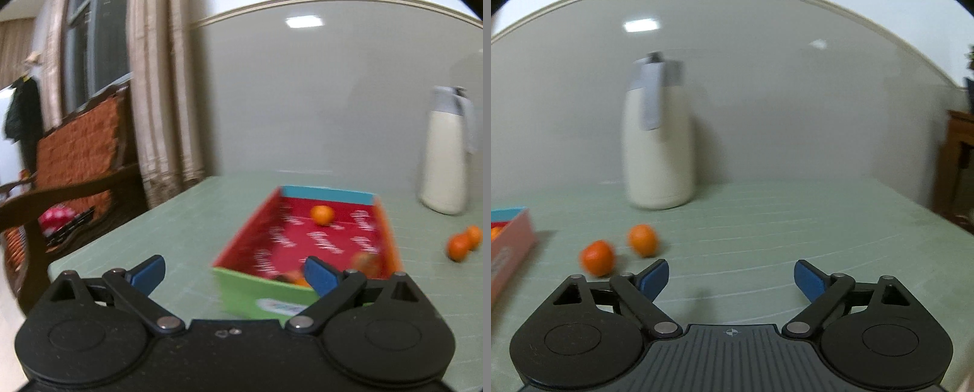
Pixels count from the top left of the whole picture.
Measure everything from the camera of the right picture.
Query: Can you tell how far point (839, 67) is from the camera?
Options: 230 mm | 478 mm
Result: 478 mm
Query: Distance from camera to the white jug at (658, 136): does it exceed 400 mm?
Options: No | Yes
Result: No
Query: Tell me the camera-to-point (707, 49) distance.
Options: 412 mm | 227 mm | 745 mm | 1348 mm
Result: 412 mm
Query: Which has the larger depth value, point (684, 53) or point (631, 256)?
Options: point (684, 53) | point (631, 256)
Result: point (684, 53)
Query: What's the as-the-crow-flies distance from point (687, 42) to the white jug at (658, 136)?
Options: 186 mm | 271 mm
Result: 271 mm
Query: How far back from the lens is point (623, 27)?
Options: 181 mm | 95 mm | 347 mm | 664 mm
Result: 347 mm
